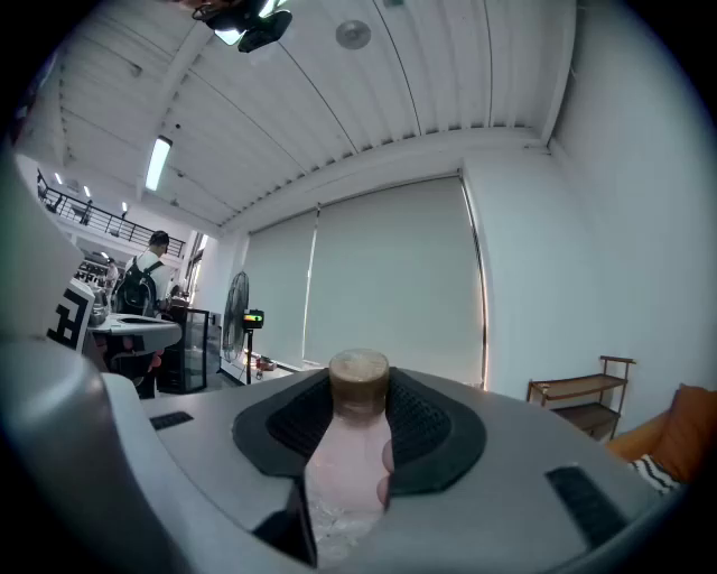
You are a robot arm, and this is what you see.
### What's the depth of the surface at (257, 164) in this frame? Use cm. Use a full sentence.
The surface at (257, 164) lies at roughly 168 cm from the camera.

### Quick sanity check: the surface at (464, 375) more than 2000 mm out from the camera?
No.

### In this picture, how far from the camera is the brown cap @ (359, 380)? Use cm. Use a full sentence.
Measured from the camera, the brown cap @ (359, 380) is 9 cm away.

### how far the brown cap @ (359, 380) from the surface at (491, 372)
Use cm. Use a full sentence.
The vector from the brown cap @ (359, 380) to the surface at (491, 372) has a length of 140 cm.

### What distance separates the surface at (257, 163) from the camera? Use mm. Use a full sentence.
Relative to the camera, the surface at (257, 163) sits at a depth of 1670 mm.

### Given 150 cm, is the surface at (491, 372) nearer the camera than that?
Yes.

